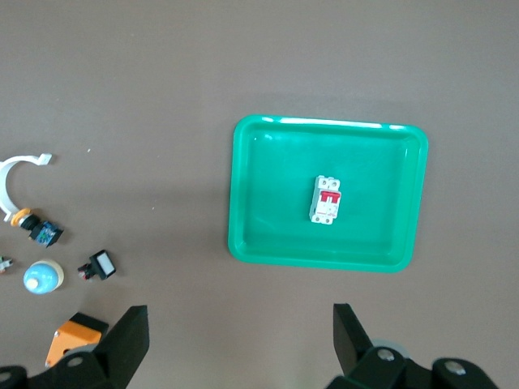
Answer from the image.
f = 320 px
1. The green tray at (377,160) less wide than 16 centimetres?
no
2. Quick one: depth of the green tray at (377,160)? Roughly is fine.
Close to 56 centimetres.
